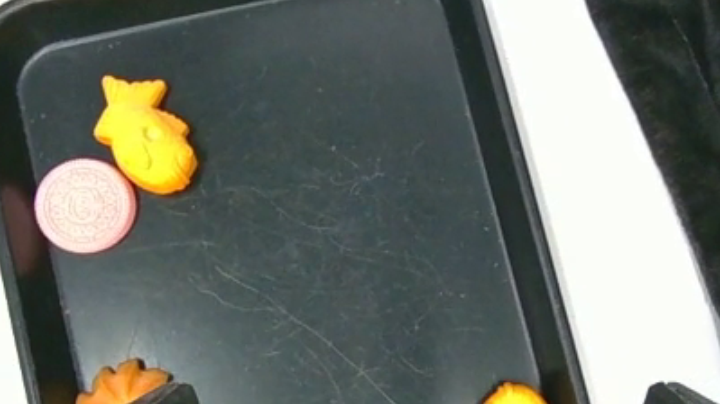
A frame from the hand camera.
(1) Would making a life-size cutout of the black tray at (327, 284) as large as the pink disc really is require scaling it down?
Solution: Yes
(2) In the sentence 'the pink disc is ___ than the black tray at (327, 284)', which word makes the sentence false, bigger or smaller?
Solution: Bigger
